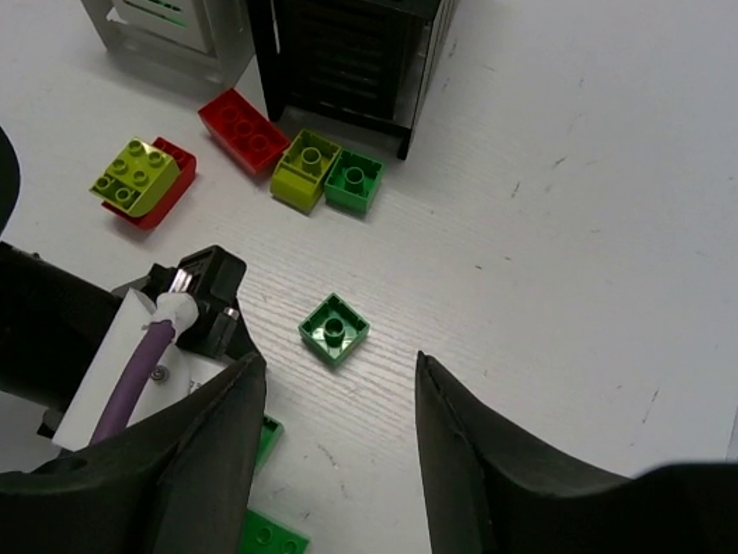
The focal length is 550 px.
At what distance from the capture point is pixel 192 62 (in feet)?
1.420

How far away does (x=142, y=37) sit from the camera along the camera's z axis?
429 millimetres

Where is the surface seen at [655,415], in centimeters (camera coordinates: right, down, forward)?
(18.6, 9.0, 35.1)

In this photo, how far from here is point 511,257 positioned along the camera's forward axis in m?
0.387

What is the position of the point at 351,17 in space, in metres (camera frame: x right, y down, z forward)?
(-0.010, -0.145, 0.314)

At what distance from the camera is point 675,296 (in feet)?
1.256

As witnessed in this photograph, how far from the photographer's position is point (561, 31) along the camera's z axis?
466mm

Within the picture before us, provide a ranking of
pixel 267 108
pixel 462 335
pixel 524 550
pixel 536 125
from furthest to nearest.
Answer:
pixel 536 125 → pixel 267 108 → pixel 462 335 → pixel 524 550

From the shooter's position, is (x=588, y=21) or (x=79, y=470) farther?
(x=588, y=21)

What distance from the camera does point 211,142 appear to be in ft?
1.338

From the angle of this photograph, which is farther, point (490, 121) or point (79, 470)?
point (490, 121)

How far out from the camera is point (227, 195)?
0.393 m

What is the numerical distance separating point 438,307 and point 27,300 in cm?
24.0

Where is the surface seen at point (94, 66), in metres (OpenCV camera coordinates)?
(-0.212, -0.162, 0.427)

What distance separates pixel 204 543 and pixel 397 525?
9.97 inches

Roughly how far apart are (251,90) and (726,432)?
0.410 m

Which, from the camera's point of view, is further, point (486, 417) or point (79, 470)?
point (486, 417)

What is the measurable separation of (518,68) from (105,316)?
36.7cm

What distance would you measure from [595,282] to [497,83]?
0.579 ft

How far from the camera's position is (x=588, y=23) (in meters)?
0.470

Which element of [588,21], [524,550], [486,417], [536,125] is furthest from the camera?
[588,21]

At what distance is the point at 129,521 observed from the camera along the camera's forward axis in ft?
0.203

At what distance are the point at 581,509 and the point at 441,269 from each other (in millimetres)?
339
